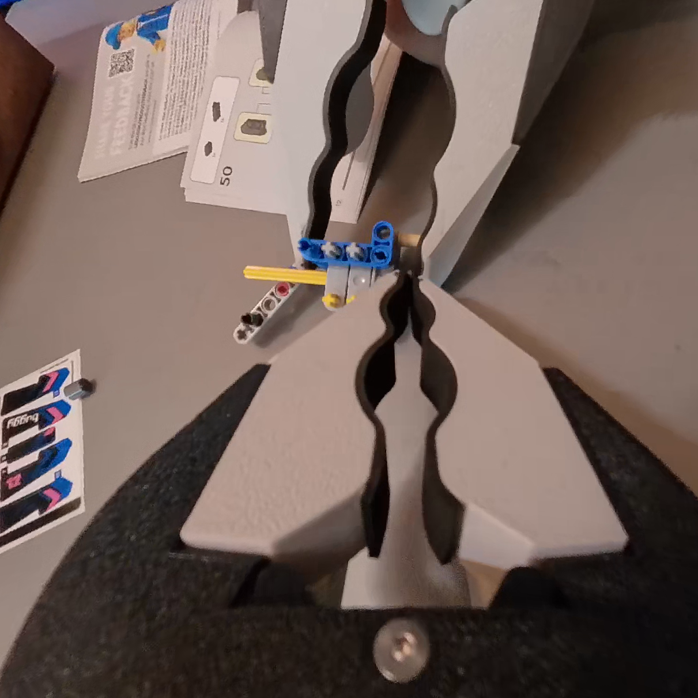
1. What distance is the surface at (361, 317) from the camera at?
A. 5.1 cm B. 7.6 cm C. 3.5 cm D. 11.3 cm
D
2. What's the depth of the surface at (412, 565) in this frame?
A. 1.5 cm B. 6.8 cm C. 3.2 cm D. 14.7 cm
D
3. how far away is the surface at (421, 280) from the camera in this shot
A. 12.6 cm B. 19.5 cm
A
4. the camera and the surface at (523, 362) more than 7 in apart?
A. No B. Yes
A
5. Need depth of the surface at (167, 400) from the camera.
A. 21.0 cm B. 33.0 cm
A
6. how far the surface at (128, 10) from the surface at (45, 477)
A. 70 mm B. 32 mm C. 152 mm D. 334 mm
D
